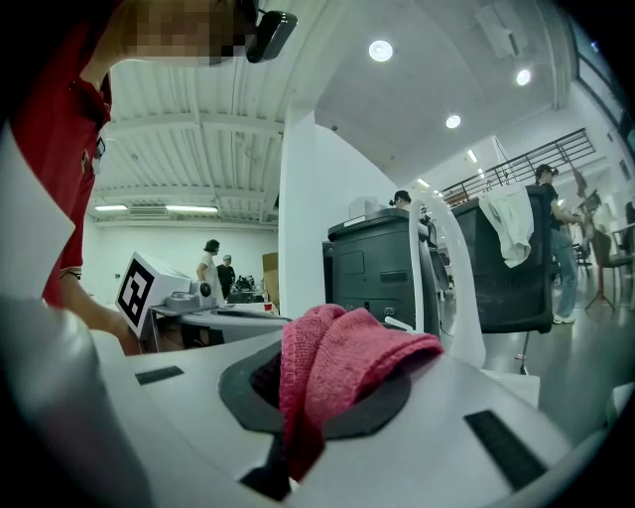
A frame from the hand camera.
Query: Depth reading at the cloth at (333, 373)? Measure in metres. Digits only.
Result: 0.06
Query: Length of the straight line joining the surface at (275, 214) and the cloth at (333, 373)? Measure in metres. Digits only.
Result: 3.98
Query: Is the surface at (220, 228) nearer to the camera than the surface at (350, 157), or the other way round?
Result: surface at (350, 157)
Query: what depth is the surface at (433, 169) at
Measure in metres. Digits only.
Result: 4.06
